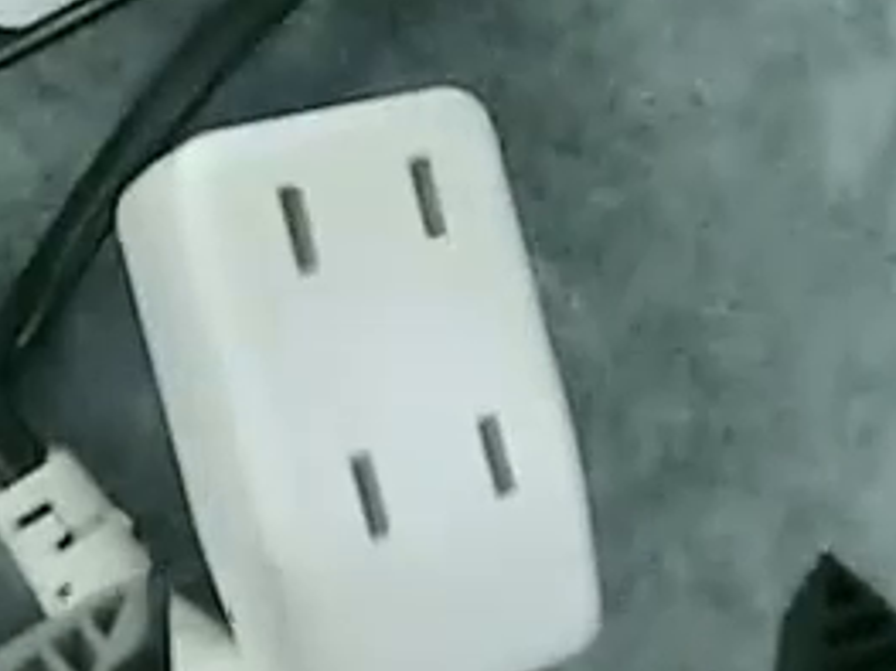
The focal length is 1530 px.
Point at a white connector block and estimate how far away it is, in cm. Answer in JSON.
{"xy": [332, 281], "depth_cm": 12.1}
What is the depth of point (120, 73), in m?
0.14
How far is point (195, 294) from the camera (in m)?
0.12
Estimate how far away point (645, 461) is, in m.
0.15
